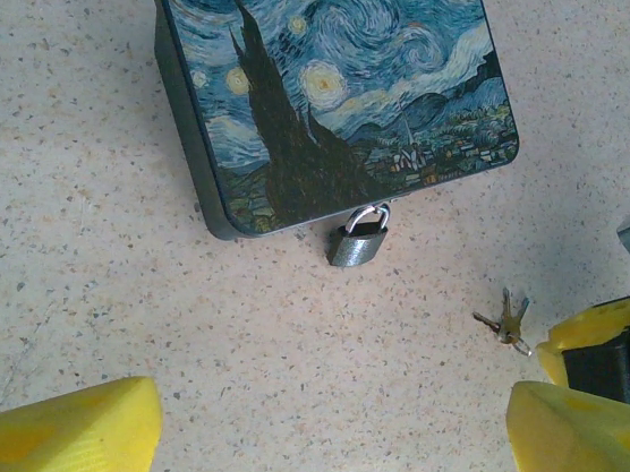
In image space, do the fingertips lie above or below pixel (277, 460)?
In the picture, the fingertips are above pixel (277, 460).
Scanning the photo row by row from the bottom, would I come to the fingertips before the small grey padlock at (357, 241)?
Yep.
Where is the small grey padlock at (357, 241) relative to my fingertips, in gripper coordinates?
You'd move 1.4 cm to the right, 4.4 cm down and 16.2 cm forward.
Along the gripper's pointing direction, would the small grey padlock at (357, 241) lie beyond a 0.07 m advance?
Yep.
